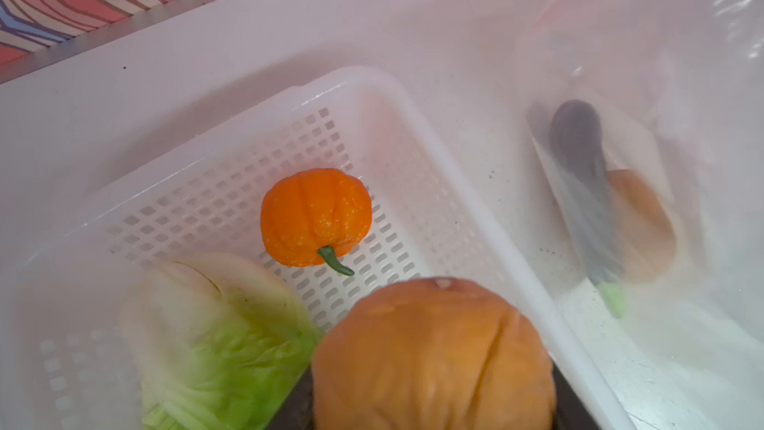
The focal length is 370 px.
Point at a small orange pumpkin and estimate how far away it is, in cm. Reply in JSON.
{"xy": [316, 217], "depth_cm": 25.5}
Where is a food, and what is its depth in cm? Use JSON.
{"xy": [428, 359], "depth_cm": 6.8}
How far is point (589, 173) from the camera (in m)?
0.363
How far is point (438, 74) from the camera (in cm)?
38.9
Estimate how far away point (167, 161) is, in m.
0.233
